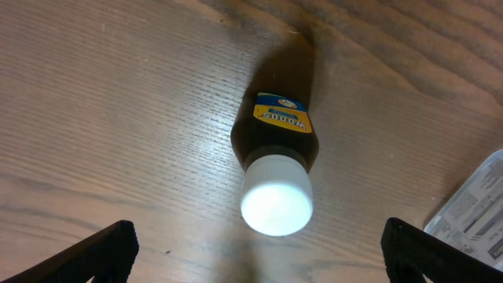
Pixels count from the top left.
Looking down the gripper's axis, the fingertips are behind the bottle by 5 cm.
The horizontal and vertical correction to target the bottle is 1 cm right and 2 cm up.
